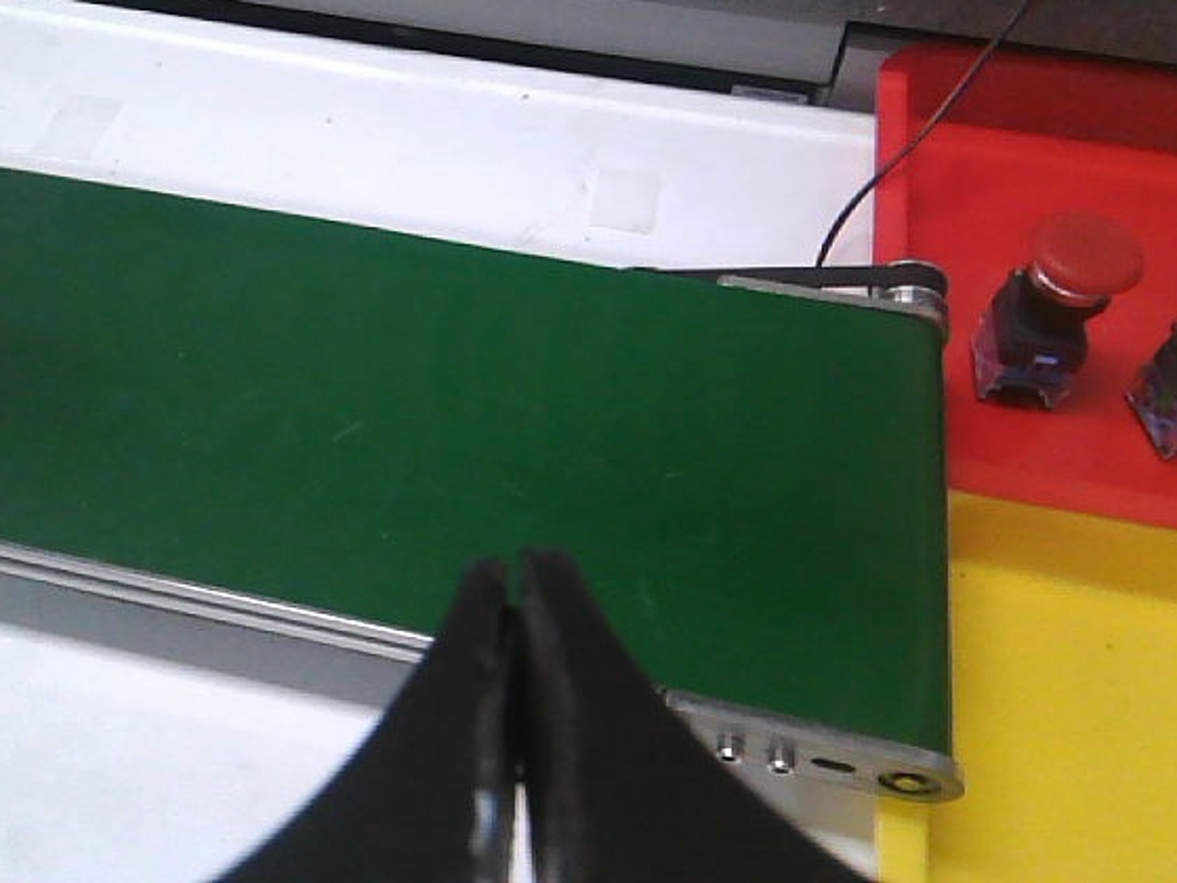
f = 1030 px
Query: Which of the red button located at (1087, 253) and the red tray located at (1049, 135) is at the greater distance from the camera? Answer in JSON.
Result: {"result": "red tray"}
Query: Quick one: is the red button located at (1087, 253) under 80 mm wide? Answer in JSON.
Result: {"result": true}
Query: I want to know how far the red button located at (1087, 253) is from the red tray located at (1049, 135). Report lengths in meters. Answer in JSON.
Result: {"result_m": 0.171}
